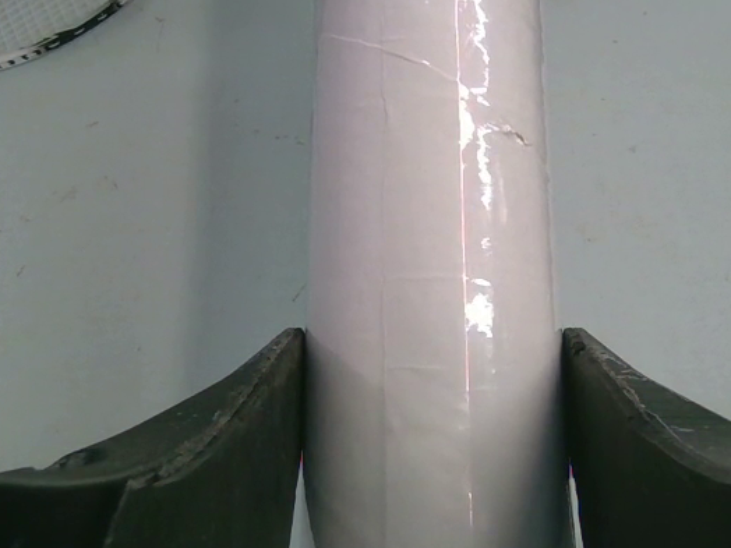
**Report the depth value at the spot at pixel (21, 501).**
5.0 cm

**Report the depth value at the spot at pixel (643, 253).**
30.0 cm

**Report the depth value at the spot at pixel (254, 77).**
40.3 cm

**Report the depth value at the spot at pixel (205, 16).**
43.1 cm

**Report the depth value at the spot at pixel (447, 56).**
12.6 cm

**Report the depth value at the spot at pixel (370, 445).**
11.6 cm

